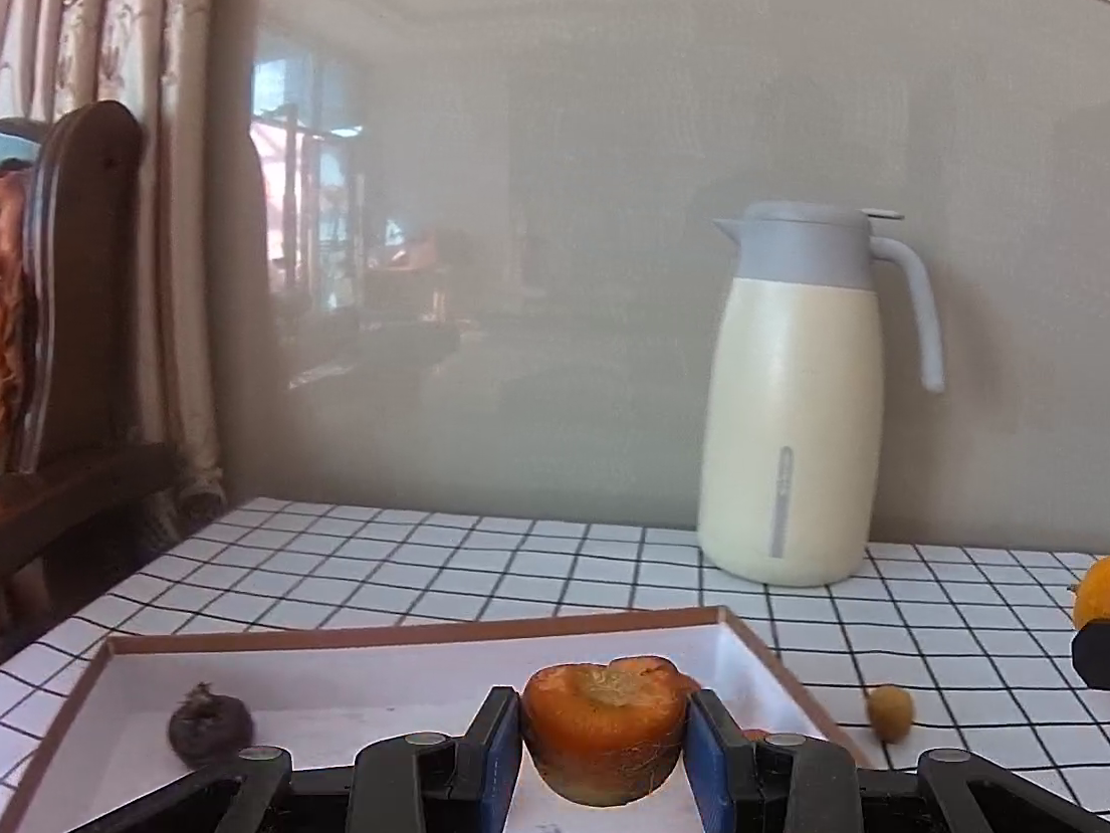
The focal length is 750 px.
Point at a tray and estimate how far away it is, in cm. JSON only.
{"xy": [425, 636], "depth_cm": 36.8}
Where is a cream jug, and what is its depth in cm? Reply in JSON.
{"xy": [795, 403], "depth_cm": 50.0}
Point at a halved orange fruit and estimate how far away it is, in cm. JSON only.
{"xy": [603, 730], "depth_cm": 13.7}
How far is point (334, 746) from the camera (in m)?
0.338
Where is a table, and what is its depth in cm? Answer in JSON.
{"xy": [425, 555], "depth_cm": 58.1}
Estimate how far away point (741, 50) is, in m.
0.549
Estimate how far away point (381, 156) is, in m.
0.615
